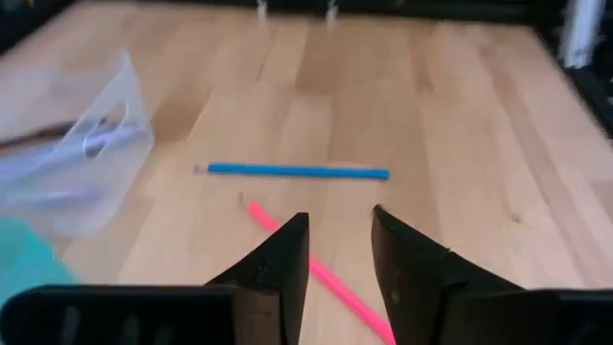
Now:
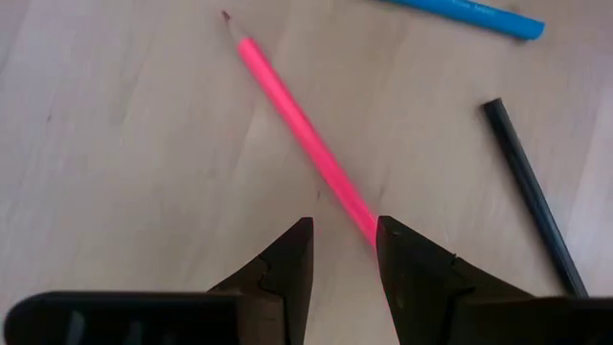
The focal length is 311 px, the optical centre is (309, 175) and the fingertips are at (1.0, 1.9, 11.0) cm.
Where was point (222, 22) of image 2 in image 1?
[239, 197]
